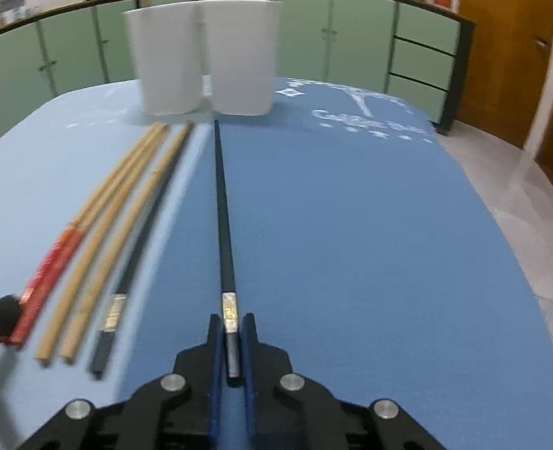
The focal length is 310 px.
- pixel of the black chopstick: (223, 223)
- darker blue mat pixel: (354, 248)
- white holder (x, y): (170, 59)
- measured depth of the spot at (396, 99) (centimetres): 40.2
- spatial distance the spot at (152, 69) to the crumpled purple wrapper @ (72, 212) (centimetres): Not in this picture.
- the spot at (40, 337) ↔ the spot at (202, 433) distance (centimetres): 10.9
